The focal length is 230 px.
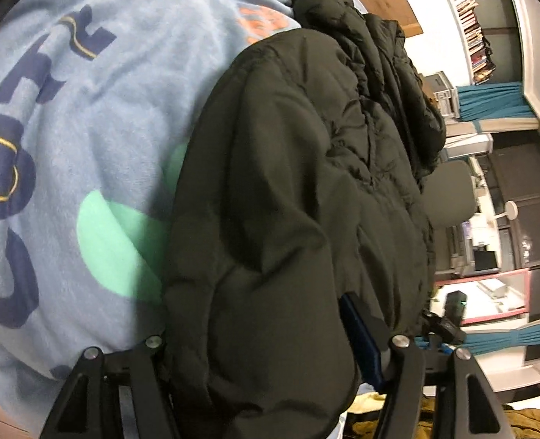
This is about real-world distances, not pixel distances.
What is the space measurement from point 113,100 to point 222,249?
0.089 m

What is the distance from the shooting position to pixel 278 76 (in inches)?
3.79

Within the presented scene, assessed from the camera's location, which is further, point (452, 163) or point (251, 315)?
point (452, 163)

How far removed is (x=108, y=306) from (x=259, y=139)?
88mm

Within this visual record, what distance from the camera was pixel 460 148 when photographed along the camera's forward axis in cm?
174.3

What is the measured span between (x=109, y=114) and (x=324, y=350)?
0.427 feet

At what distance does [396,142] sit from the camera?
0.693 ft

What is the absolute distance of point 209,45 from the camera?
121mm

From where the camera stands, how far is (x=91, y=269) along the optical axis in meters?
0.070

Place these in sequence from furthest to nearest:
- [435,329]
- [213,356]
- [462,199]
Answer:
[462,199] > [435,329] > [213,356]

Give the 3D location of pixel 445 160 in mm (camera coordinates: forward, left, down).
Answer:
(1467, -1427, -514)

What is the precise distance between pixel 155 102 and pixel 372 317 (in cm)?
14.1

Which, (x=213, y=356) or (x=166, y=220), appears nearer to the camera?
(x=213, y=356)

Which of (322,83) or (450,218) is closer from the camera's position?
(322,83)

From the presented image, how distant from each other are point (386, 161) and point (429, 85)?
2228 millimetres

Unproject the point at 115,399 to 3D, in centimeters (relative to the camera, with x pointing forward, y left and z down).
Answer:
(5.0, 5.6, 6.2)

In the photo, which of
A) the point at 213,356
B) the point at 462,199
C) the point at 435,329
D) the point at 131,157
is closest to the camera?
the point at 213,356

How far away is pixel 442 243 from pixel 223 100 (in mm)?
1883

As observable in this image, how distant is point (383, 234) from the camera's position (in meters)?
0.146

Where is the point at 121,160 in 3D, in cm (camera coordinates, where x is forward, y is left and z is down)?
(8.1, 6.2, -2.6)

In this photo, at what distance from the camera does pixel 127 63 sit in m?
0.086

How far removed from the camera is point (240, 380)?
0.190 feet

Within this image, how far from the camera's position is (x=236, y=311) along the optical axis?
0.069 metres
